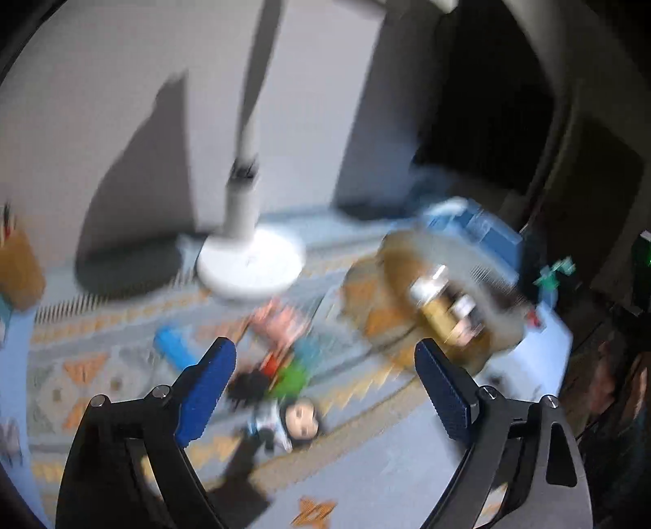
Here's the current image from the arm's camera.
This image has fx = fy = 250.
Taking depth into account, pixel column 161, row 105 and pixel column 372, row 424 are 463 mm apart.
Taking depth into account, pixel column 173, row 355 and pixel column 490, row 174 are 813 mm apart.
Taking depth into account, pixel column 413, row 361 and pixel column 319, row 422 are 146 mm apart.
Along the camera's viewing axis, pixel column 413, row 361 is 291 mm out.
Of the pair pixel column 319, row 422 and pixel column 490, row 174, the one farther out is pixel column 490, row 174.
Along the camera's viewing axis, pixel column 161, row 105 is 225 mm out.
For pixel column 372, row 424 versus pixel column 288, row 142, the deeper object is pixel column 288, row 142.
